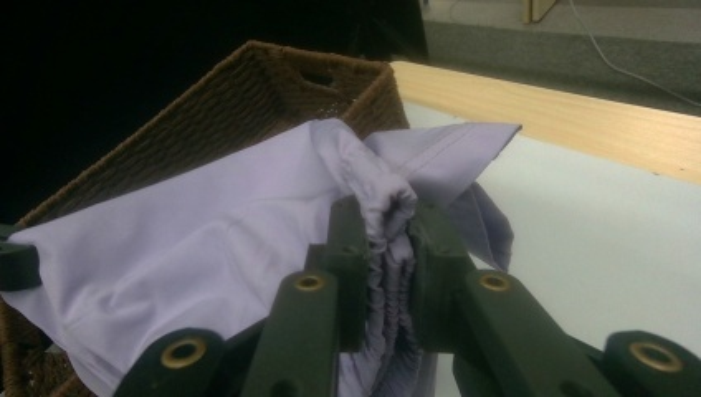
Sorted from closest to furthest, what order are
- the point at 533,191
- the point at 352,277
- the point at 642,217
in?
the point at 352,277 → the point at 642,217 → the point at 533,191

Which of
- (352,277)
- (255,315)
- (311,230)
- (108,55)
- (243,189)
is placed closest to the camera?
(352,277)

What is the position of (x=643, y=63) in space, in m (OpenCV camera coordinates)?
(1.014, -0.468, 1.224)

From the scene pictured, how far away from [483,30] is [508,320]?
1.88 m

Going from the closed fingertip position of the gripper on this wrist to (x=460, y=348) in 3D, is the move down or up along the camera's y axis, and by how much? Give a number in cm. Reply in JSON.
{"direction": "down", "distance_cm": 2.3}

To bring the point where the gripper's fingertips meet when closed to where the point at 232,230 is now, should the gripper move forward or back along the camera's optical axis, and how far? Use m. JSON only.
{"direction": "forward", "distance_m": 0.051}

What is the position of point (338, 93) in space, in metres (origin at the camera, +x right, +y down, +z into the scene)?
(-0.013, -0.123, 0.414)

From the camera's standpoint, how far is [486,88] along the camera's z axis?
0.47 m

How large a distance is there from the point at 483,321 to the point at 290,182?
0.404 ft

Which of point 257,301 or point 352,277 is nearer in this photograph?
point 352,277

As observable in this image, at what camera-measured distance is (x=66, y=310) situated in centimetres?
14.7

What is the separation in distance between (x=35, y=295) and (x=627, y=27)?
182.0 centimetres

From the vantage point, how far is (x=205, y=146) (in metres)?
0.49

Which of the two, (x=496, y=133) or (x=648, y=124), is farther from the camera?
(x=648, y=124)

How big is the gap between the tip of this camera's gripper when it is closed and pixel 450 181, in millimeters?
33

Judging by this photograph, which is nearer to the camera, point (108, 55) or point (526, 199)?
point (526, 199)

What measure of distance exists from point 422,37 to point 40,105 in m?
1.23

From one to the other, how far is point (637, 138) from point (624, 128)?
1.8 cm

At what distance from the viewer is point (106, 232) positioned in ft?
0.56

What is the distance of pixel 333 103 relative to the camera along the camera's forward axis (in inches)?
17.32

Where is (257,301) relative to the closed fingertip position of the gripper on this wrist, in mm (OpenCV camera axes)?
(-43, 29, 18)

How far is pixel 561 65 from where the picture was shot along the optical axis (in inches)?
53.46

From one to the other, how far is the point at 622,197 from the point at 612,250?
2.07 inches

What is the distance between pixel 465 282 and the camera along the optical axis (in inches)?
2.86

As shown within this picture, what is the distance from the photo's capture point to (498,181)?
352 millimetres

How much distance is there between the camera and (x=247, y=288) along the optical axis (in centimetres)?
14.0

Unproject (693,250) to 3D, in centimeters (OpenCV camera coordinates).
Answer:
(25.0, 3.7, 25.9)
